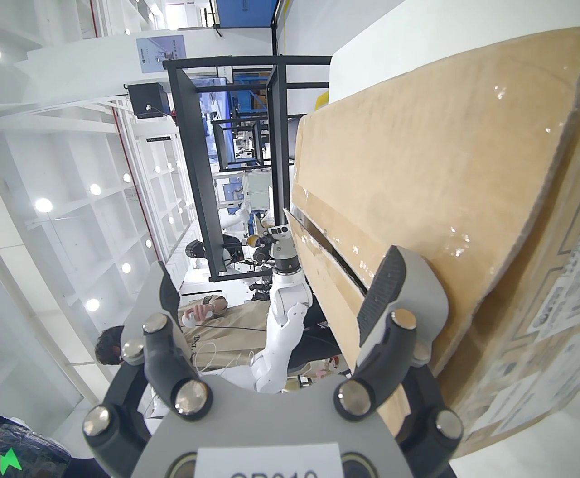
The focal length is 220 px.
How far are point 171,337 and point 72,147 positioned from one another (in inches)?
196.96

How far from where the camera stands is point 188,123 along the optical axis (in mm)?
708

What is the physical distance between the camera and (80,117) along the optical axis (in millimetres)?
3498

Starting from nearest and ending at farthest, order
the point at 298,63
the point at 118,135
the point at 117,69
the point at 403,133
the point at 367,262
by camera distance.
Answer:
the point at 403,133, the point at 367,262, the point at 298,63, the point at 117,69, the point at 118,135

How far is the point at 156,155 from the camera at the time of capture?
501.8 cm

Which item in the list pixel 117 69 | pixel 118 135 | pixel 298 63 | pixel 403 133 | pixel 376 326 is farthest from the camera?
pixel 118 135

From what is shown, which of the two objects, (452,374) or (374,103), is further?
(374,103)

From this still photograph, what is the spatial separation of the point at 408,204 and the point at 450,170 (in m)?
0.027

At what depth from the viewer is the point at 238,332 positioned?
1009mm

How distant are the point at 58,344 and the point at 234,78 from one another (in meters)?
4.774

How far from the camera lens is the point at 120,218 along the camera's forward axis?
4.423 meters

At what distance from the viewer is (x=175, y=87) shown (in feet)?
2.106

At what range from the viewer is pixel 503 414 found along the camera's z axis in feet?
0.378

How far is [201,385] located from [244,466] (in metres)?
0.021

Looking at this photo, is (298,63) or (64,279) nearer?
(298,63)

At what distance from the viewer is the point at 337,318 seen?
0.213 metres

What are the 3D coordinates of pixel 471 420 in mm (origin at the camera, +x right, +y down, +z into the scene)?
(103, 93, 107)

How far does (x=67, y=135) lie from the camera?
10.767 ft

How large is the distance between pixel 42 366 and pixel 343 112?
4839 millimetres

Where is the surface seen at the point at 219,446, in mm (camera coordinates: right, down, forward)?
(-14, 46, 49)

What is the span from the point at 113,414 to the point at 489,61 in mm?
162

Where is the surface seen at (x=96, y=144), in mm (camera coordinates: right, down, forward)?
(-3401, -1861, 3870)

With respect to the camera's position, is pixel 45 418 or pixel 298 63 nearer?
pixel 298 63
